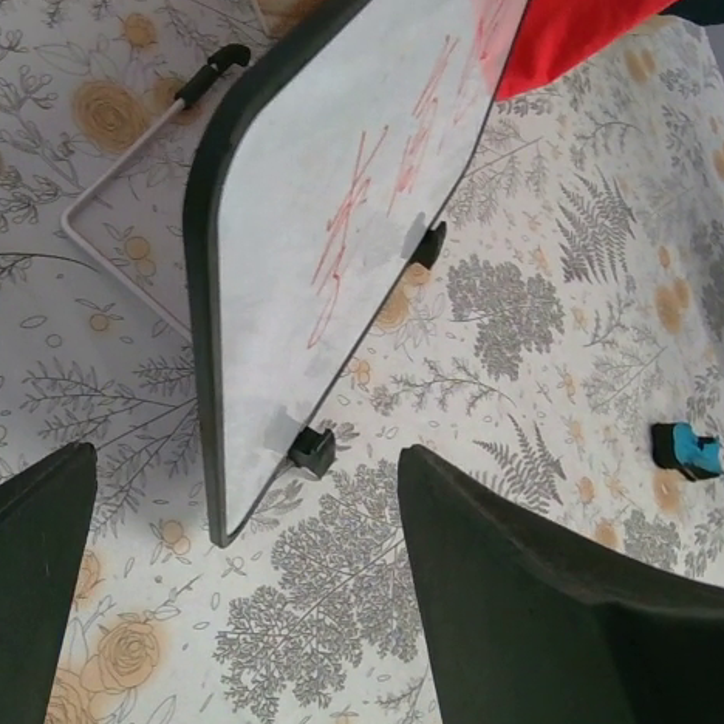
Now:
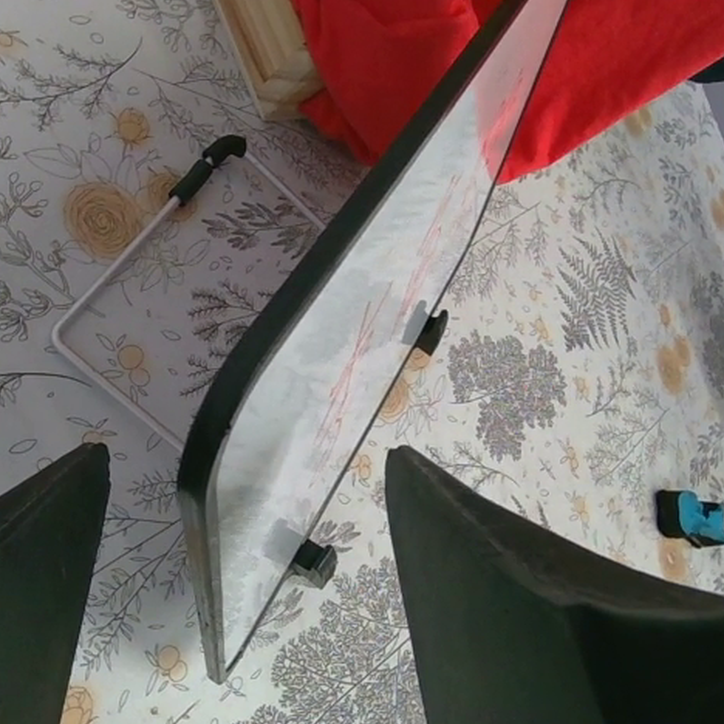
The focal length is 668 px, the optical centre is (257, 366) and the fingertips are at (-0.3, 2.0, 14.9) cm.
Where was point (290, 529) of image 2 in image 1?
[288, 416]
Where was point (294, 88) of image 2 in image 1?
out of view
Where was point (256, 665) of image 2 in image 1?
[256, 548]
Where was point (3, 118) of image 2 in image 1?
[14, 12]
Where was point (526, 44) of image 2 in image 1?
out of view
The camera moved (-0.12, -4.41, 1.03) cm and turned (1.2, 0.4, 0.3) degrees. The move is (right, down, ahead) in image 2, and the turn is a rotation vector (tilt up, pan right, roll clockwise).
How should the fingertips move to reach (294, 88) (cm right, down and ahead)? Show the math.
In image 1: out of view, so can't triangulate
Depth by eye ≈ 35.2 cm
Right of the camera = (x − centre x) × depth / focal length = (294 − 257) × 35.2 / 668 = 1.9 cm
Down from the camera = (y − centre y) × depth / focal length = (88 − 366) × 35.2 / 668 = -14.6 cm
Offset = (right, down, depth) − fingertips = (1.9, -14.6, 35.2) − (-0.3, 2.0, 14.9) = (2.2, -16.6, 20.3) cm
Would closing now pinch that exact spot? no
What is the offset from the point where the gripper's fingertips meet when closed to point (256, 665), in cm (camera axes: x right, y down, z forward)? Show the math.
In image 1: (256, 548)
Lens distortion: small
Corrected for the turn = (256, 548) rotated by (-1.2, -0.4, -0.3) degrees = (252, 563)
Parallax in y = 563 − 665 = -102 px
Pixels from centre = 563 − 366 = 197 px
Depth = (focal length × move down − pixels from centre × move ahead) / parallax = (668 × (-4.41) − 197 × 1.03) / (-102) = (-2945.88 − 202.91) / (-102) = -3148.79 / (-102) = 30.9 cm
Right of the camera ≈ -0.1 cm
Down from the camera ≈ 14.0 cm
Offset = (right, down, depth) − fingertips = (-0.1, 14.0, 30.9) − (-0.3, 2.0, 14.9) = (0.2, 12.0, 16.0) cm
Would closing now pinch that exact spot? no
